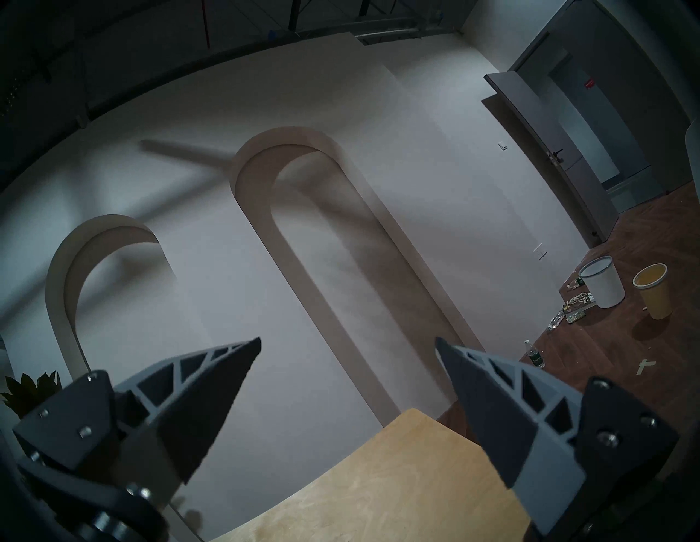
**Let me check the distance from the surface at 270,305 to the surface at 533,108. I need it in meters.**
About 3.220 m, straight-line.

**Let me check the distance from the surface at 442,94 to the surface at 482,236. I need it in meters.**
About 1.621 m, straight-line.

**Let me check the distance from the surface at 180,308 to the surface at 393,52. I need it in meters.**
About 3.047 m, straight-line.

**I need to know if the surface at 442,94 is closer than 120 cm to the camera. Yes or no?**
No

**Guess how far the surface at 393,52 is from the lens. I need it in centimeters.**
It's 246.2 cm away.

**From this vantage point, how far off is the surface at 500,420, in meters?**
I'd say 0.068 m.

